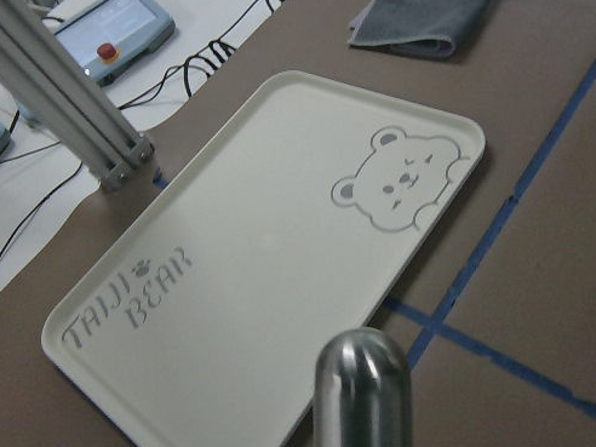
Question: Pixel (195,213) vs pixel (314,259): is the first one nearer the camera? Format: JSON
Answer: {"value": false}

